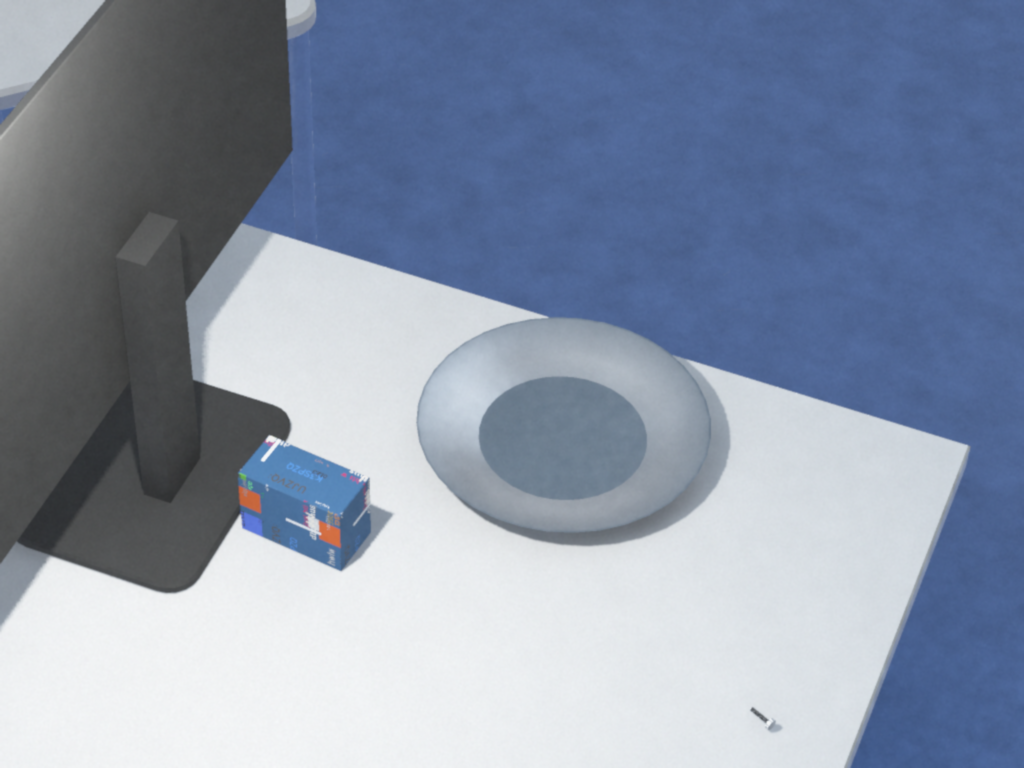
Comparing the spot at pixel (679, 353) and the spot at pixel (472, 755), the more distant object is the spot at pixel (679, 353).
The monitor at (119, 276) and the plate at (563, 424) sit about 0.4 m from each other.
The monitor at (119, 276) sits 1.9 m from the camera.
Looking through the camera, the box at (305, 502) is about 2.0 m away.
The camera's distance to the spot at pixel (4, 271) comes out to 1.7 m.
